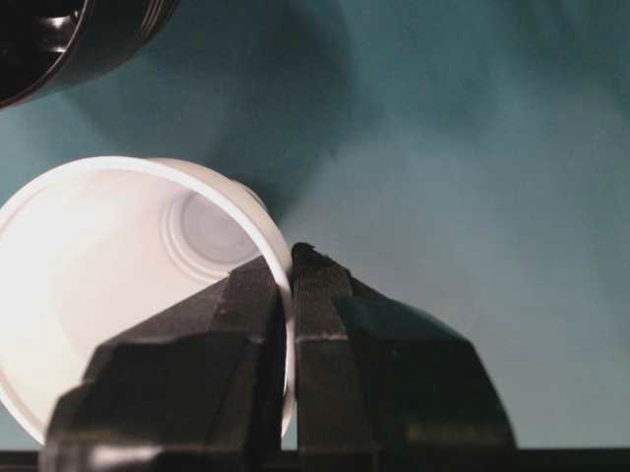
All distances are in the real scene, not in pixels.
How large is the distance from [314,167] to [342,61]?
3.4 centimetres

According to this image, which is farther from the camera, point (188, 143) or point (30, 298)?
point (188, 143)

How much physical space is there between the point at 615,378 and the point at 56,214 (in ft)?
0.62

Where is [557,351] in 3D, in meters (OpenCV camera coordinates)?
(0.080, 0.030, 0.214)

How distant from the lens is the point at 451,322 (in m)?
0.21

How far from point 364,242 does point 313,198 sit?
2.2 cm

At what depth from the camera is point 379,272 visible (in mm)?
208

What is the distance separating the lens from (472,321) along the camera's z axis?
0.21m

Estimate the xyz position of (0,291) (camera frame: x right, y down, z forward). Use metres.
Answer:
(-0.071, 0.006, 0.132)

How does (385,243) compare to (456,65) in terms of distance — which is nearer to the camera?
(456,65)

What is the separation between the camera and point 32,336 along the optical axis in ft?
0.46

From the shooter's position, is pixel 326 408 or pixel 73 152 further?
pixel 73 152

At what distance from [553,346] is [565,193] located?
5.6 centimetres

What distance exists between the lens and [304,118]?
189 mm

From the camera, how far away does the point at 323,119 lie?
189 millimetres

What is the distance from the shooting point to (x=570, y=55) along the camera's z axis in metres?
0.18

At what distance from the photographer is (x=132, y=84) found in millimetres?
189
